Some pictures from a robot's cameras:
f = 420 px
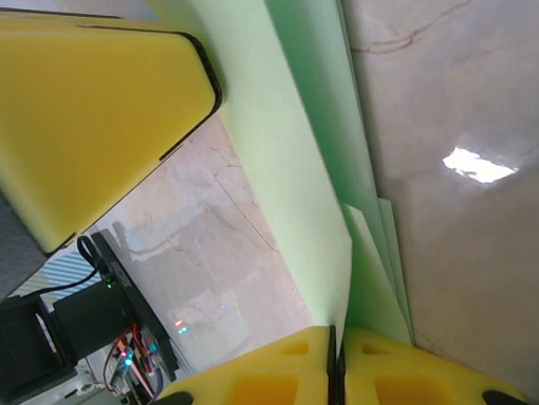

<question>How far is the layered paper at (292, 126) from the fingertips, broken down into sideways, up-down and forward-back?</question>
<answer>left: 0.8 cm / up: 5.0 cm / forward: 0.5 cm</answer>
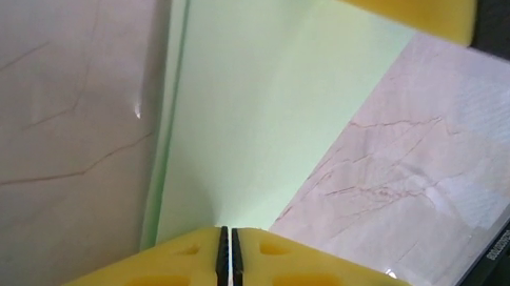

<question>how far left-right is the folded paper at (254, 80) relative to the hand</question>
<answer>right: 0.6 cm</answer>
